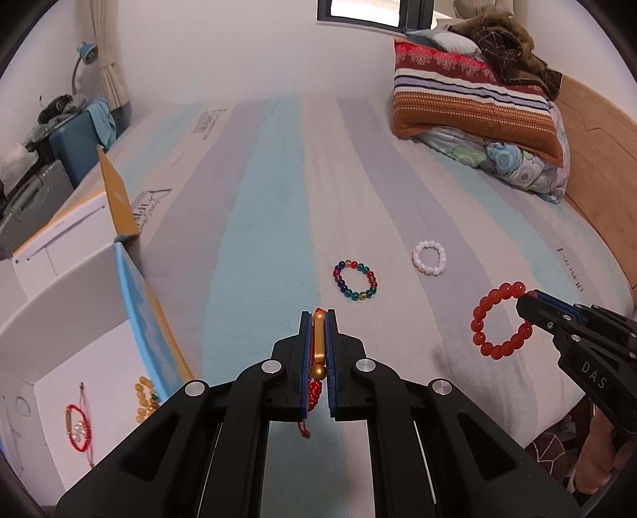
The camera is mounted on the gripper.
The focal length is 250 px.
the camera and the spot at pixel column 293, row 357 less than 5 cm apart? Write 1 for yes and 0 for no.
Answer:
0
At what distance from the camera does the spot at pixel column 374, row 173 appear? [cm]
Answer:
56.9 cm
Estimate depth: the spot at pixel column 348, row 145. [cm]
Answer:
68.0 cm
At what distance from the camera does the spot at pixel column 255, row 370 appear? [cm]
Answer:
7.0 cm
